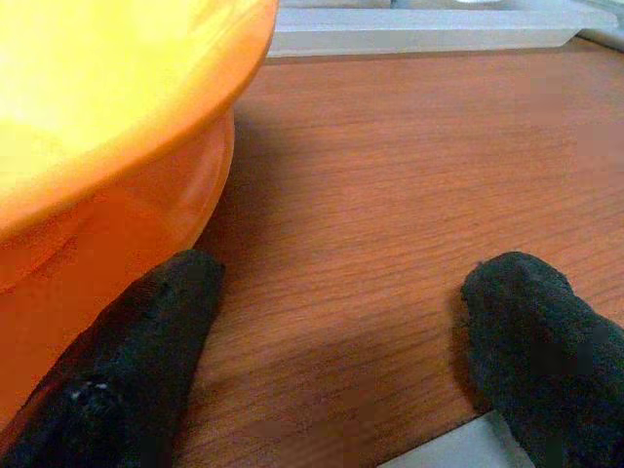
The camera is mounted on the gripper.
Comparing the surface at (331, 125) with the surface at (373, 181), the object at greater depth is the surface at (331, 125).
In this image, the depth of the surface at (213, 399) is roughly 3 inches.
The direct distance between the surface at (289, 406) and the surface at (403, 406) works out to 1 inch.
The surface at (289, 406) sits 3 inches from the camera.
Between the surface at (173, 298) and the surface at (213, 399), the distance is 1 inch.
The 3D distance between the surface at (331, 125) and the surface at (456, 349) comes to 5 inches.
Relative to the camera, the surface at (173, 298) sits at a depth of 3 inches.
